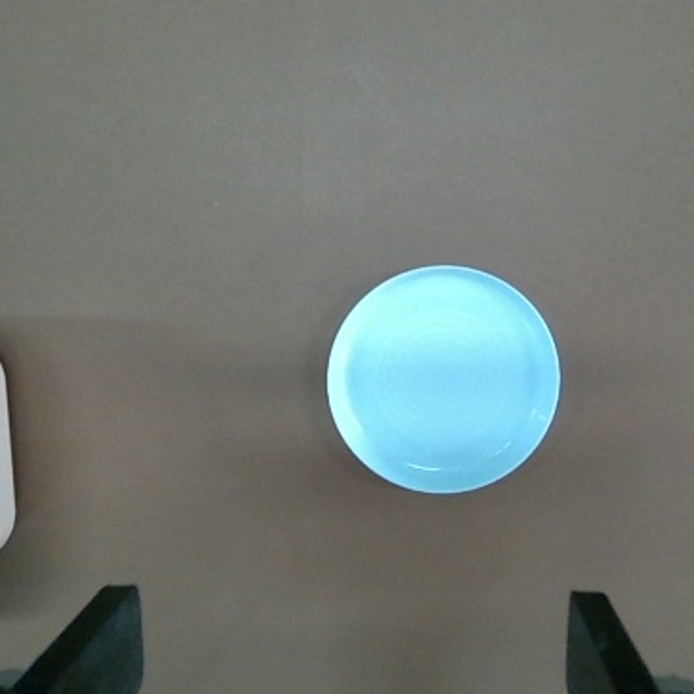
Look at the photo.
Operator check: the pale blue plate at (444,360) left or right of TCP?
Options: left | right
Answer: right
